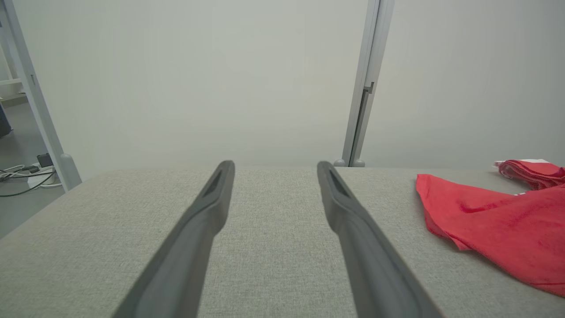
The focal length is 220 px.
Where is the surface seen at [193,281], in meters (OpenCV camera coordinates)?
(-0.025, 0.036, 0.061)

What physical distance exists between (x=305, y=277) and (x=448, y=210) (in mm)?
232

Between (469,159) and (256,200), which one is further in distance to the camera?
(469,159)

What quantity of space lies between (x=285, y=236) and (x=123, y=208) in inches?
9.56

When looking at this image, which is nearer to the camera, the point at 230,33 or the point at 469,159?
the point at 230,33

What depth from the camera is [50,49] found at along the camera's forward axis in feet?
1.892

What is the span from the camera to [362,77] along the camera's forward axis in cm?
63.2

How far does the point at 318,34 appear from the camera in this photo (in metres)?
0.578

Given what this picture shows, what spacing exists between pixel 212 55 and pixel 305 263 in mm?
581

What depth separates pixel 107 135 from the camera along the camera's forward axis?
694 millimetres

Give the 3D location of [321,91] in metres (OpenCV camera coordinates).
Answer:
(0.119, -0.187, 0.644)

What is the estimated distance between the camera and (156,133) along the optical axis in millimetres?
693

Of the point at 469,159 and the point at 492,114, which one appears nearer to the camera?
the point at 492,114

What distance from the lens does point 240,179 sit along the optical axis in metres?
0.390

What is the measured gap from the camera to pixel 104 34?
567 millimetres

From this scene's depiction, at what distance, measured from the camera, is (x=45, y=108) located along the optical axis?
655 mm

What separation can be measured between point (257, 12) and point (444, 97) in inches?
24.00
